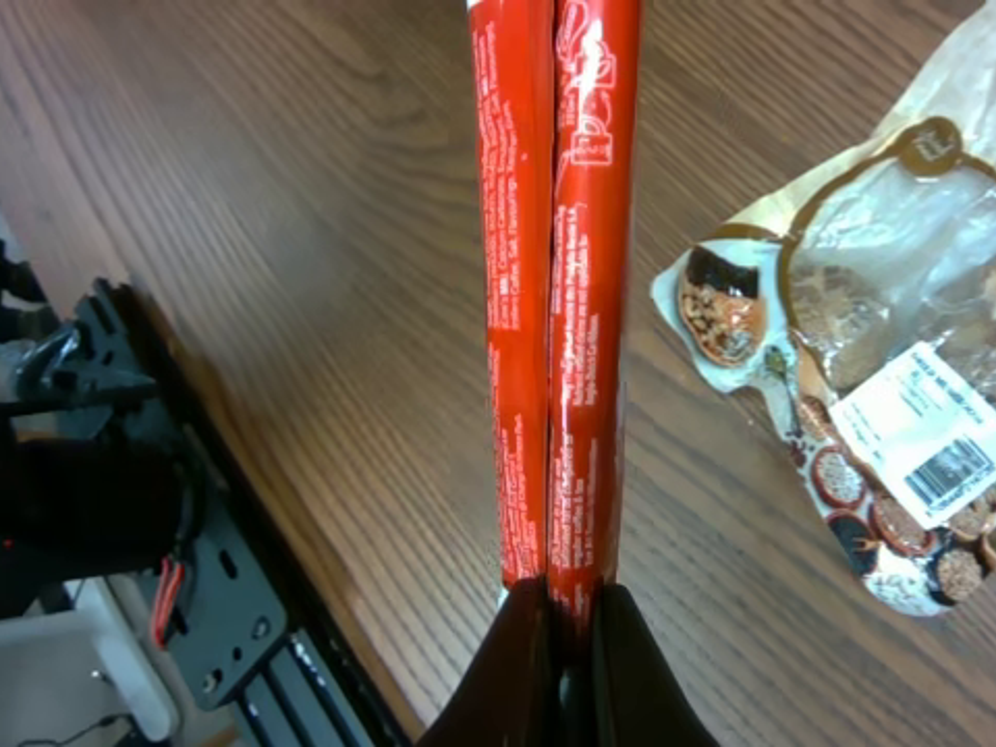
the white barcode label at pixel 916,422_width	47 mm.
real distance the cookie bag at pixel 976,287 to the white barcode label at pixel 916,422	50 mm.
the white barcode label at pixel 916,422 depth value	211 mm.
